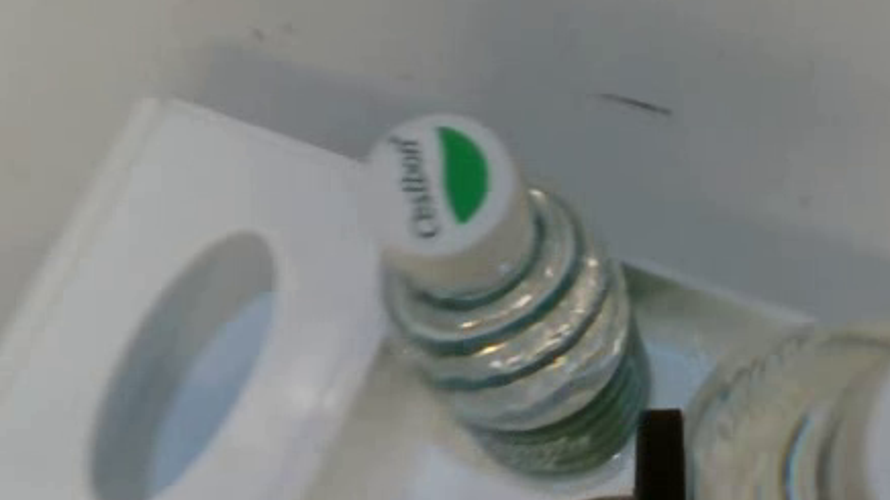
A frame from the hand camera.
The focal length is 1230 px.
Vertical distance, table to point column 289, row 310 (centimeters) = 8.0
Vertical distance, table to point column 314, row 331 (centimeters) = 8.0
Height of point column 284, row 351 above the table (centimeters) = 8.0
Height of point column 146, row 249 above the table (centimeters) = 7.9
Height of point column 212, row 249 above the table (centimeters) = 7.6
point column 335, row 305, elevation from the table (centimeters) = 8.0
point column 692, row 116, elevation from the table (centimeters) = 0.0
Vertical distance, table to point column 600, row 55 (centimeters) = 0.0
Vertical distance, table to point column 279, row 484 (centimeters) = 8.0
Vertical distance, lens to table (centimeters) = 41.0
